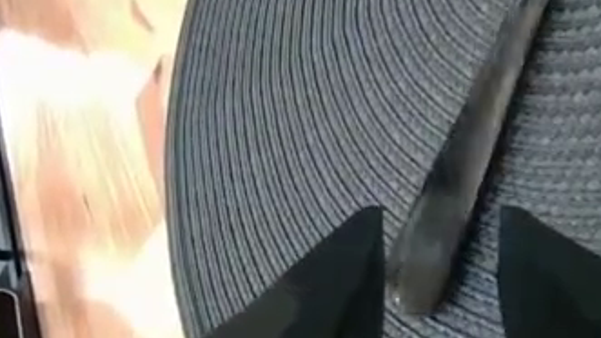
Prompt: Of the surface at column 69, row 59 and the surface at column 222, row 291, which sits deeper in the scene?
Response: The surface at column 69, row 59

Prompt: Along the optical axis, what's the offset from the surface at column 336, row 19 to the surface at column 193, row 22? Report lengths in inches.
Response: About 3.0 inches

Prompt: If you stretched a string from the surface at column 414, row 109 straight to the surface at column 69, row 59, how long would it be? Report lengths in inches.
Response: About 11.2 inches

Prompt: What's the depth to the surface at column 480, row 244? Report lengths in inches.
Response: About 5.4 inches

